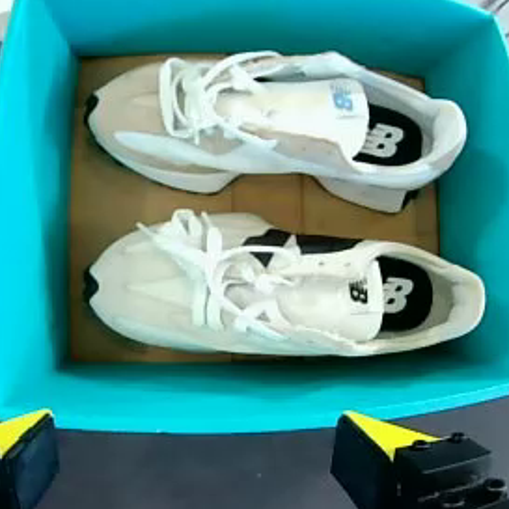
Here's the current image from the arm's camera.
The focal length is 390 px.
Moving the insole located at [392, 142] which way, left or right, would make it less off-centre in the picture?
left
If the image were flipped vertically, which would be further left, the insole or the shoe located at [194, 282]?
the shoe
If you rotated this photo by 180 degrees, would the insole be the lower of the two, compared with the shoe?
yes
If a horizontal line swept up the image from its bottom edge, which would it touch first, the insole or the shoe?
the shoe
